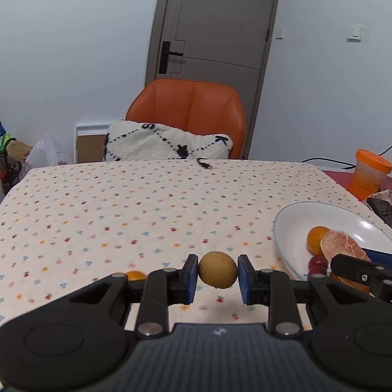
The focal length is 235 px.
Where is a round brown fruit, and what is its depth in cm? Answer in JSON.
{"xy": [217, 270], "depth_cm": 14.4}
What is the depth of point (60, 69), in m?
1.105
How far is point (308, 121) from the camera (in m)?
1.262
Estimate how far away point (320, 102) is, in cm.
115.4
